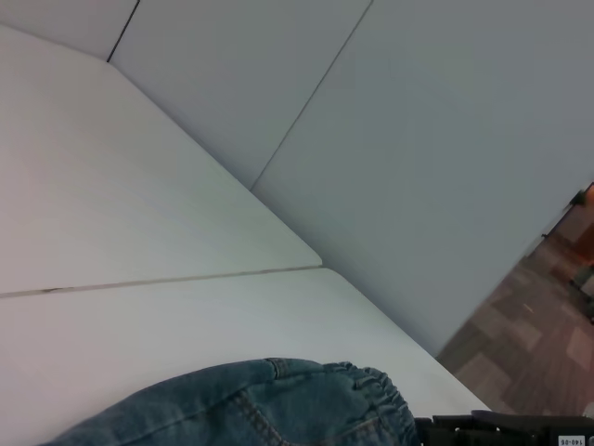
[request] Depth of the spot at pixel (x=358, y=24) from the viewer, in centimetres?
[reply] 82.4 cm
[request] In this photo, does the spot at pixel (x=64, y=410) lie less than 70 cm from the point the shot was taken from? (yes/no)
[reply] yes
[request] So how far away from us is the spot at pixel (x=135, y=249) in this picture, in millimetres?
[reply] 537 mm
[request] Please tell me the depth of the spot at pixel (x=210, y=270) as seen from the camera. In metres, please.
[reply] 0.587 m
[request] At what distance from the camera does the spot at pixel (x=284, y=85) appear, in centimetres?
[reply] 88.3 cm
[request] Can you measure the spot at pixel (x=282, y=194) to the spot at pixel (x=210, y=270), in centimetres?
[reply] 32.4 cm
